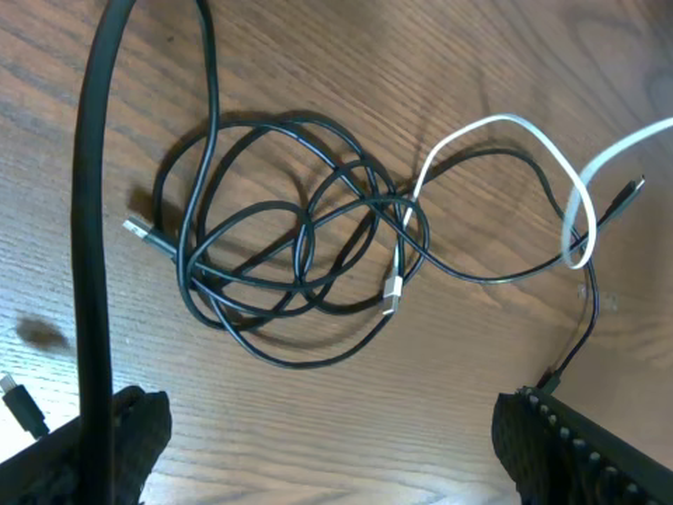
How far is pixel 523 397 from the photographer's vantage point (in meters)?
0.091

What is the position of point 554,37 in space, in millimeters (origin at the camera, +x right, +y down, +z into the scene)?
(177, -175, 369)

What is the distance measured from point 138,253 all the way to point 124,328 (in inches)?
1.73

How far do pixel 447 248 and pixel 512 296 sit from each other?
0.095 metres

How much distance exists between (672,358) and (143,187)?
2.169ft

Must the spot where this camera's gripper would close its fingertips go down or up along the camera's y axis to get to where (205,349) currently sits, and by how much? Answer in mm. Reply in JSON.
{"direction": "down", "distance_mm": 26}

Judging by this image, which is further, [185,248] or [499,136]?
[499,136]

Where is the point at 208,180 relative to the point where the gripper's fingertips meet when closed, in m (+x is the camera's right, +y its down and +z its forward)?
(-0.072, -0.075, 0.165)

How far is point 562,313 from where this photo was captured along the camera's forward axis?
451mm

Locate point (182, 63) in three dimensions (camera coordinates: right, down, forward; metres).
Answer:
(-0.082, -0.101, 0.242)

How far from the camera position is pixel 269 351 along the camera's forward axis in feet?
0.992

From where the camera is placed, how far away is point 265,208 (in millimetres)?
261

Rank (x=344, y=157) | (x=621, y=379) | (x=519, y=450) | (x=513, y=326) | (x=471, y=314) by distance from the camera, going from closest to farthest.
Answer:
1. (x=519, y=450)
2. (x=344, y=157)
3. (x=471, y=314)
4. (x=513, y=326)
5. (x=621, y=379)

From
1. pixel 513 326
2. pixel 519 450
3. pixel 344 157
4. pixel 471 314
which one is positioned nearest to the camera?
pixel 519 450

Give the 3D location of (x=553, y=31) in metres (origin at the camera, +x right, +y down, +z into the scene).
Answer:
(0.175, -0.179, 0.367)

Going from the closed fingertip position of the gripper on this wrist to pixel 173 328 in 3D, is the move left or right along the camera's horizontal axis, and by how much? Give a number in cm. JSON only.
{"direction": "left", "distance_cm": 9.5}

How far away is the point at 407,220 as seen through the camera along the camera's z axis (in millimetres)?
332

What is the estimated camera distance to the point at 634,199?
47.1 centimetres

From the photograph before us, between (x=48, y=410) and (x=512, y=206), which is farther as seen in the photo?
(x=512, y=206)

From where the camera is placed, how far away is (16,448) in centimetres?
24.1

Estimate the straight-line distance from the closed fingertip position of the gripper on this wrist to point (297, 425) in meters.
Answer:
0.249

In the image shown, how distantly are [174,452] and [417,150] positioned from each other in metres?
0.258

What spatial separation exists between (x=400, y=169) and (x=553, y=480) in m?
0.261

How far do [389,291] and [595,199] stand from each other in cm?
24.6

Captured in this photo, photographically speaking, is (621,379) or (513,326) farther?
(621,379)

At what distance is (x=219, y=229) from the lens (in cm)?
23.0

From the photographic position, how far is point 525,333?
1.403ft
